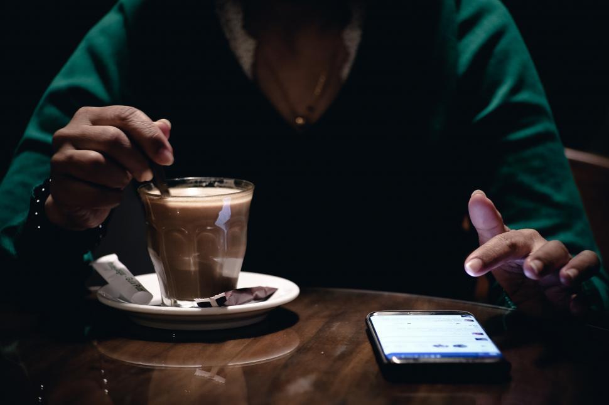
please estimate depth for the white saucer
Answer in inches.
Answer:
Roughly 23.8 inches from the viewpoint.
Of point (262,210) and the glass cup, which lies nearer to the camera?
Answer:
The glass cup, by the look of it.
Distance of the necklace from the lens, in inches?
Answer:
It's 35.4 inches away.
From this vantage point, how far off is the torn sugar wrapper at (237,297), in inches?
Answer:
Estimated at 25.0 inches.
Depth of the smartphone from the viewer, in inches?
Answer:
I'd estimate 22.1 inches.
